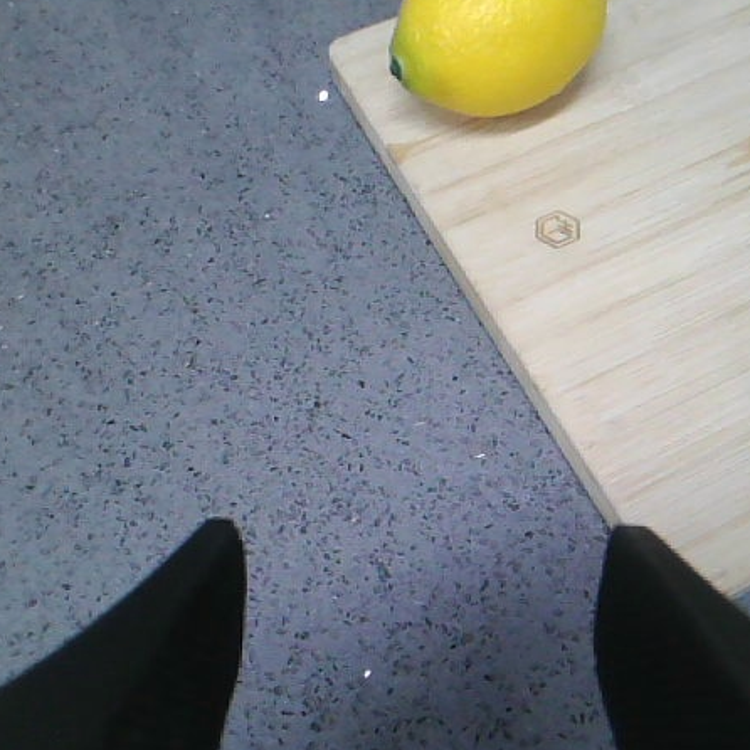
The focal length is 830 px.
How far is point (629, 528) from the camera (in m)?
0.11
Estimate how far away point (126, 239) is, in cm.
33.8
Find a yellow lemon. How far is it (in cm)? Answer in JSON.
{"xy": [486, 46], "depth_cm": 29.3}
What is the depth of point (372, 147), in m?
0.36
